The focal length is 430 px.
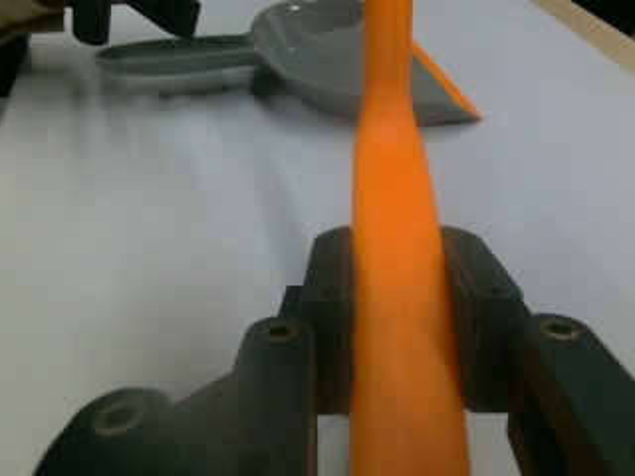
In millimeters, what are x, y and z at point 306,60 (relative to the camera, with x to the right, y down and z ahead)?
(-8, -148, 361)

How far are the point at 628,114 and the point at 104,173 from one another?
0.377 m

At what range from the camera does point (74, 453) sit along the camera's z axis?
2.10 inches

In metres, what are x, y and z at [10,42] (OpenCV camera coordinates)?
(-0.238, -0.153, 0.357)

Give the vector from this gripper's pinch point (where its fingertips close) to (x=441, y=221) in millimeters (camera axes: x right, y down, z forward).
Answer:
(53, -16, 132)

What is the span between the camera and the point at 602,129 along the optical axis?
29.9cm

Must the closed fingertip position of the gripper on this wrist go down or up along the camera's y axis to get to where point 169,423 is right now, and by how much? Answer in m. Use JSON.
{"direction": "down", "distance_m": 0.019}

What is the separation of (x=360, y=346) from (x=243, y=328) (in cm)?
12.9

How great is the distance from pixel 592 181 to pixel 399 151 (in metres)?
0.232

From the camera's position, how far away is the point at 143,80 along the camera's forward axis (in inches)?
13.67

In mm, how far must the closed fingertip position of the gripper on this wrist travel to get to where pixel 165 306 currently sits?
136

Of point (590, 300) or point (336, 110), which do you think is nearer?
point (590, 300)

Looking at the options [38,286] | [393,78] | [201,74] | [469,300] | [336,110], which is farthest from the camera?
[201,74]

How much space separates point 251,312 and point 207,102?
7.40 inches

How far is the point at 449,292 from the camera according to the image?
0.086 m

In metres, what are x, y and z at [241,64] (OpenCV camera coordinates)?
(-0.054, -0.125, 0.314)

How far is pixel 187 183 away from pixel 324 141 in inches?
3.64

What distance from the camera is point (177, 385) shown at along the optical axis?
0.605ft

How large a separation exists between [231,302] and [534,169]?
0.208 meters

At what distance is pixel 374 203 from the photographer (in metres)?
0.092

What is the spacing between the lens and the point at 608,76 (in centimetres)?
35.0

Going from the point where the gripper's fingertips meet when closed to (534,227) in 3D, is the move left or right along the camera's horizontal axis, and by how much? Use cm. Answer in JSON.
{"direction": "right", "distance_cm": 10.6}

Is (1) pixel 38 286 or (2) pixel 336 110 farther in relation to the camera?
(2) pixel 336 110

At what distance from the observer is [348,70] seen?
35.3 cm

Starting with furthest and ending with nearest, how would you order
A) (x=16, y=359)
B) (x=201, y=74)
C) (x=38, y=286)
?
(x=201, y=74) → (x=38, y=286) → (x=16, y=359)

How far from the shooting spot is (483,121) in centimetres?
30.8

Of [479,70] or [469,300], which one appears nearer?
[469,300]
